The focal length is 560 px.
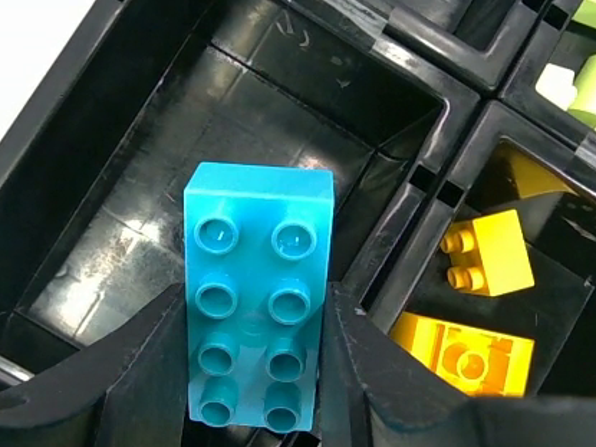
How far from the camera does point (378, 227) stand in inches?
6.96

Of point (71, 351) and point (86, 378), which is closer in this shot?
point (86, 378)

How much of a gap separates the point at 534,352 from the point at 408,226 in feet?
0.398

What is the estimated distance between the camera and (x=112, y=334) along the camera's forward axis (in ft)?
0.340

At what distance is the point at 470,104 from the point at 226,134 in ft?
0.354

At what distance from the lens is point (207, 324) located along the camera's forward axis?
129mm

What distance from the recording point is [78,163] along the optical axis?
20.7cm

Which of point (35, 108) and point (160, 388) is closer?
point (160, 388)

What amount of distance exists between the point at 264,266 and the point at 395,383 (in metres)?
0.047

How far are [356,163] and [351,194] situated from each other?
1.5 centimetres

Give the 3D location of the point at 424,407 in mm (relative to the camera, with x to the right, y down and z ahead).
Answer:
(16, 23, 72)

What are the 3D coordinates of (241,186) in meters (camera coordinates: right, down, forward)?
(-0.012, -0.008, 0.120)

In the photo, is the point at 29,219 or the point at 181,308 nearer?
the point at 181,308

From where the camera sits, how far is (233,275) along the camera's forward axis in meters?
0.124

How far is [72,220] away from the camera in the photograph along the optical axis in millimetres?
236

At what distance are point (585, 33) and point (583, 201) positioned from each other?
0.122 metres

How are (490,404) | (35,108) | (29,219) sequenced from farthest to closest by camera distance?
(29,219)
(35,108)
(490,404)

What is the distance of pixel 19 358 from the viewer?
0.196 meters

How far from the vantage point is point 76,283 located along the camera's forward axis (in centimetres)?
23.5

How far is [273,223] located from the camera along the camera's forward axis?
4.67 inches

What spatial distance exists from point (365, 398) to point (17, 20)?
0.783 feet

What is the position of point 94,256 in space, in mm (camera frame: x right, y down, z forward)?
(-88, 14, 237)

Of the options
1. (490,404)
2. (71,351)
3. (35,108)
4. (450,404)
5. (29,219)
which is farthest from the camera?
(71,351)
